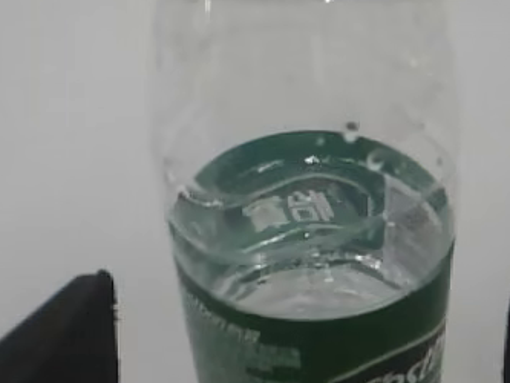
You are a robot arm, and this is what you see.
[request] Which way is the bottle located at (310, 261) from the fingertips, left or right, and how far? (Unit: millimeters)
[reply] 1 millimetre right, roughly.
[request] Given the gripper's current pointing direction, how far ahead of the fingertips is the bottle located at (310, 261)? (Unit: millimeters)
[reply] About 16 millimetres, forward only.
